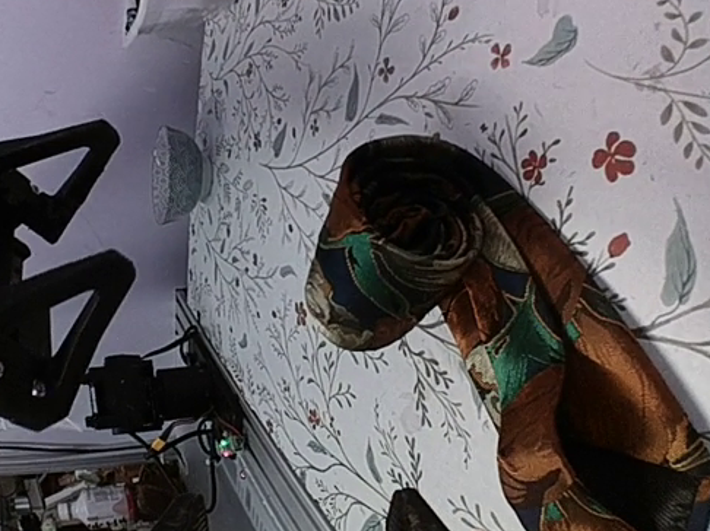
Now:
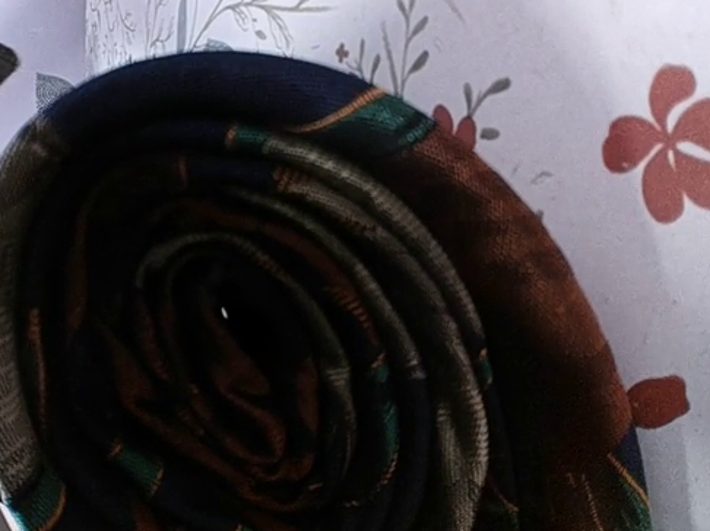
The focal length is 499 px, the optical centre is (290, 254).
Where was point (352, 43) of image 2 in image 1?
[489, 123]
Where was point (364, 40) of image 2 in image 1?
[496, 122]
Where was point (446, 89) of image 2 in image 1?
[534, 144]
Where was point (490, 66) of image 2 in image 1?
[552, 134]
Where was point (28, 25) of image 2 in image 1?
[143, 84]
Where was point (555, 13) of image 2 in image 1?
[576, 115]
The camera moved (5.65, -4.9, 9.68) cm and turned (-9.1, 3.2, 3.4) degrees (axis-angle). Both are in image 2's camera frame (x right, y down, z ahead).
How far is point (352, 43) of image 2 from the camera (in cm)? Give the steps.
In image 1: (489, 123)
Lens distortion: too large to triangulate
Depth by eye ~ 8.7 cm
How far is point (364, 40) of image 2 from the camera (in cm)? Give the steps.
In image 1: (496, 122)
Lens distortion: too large to triangulate
Depth by eye ~ 8.4 cm
